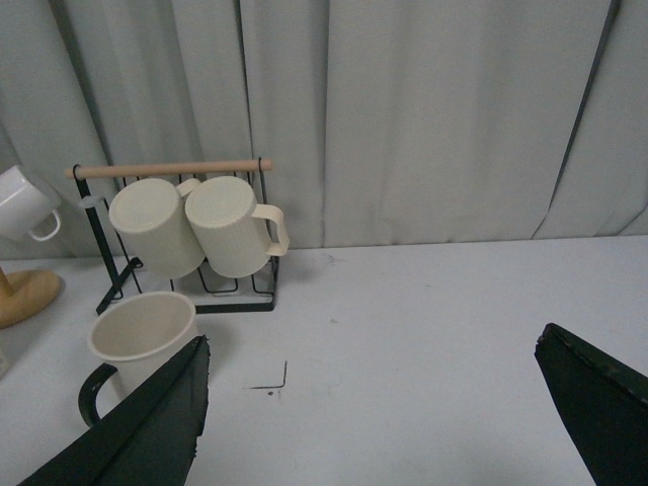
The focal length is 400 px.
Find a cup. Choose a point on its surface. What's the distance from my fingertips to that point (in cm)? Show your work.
Where the fingertips would meet: at (356, 338), depth ≈ 10.0 cm
Cup: at (226, 217), depth ≈ 41.8 cm
Forward = object depth - fingertip depth = 41.8 - 10.0 = 31.8 cm
Right of the fingertips ≈ -11.0 cm
Down from the fingertips ≈ -5.4 cm
Distance = √(forward² + right² + down²) = √(31.8² + (-11.0)² + (-5.4)²) = 34.1 cm
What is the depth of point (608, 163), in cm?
55.7
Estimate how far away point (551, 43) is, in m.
0.47
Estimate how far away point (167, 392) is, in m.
0.08
